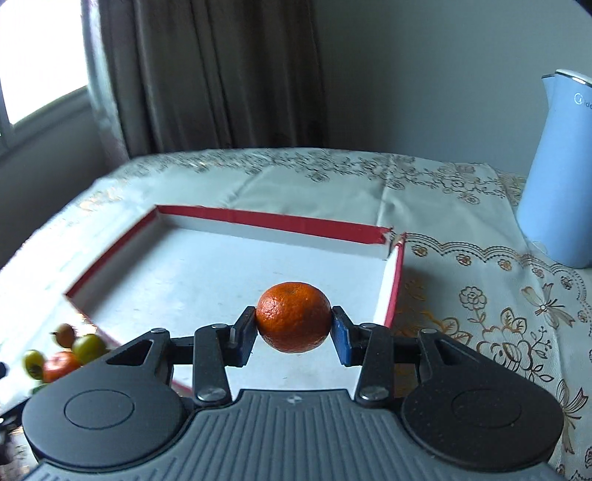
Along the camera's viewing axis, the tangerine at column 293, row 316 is 117 mm out.
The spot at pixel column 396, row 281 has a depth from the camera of 203 mm.
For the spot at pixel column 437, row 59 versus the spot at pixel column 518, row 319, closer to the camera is the spot at pixel column 518, row 319.
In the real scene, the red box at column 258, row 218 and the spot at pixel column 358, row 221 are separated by 118 mm, point to point.
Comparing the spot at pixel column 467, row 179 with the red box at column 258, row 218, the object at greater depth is the spot at pixel column 467, row 179.
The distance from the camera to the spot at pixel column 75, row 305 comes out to 236 mm.
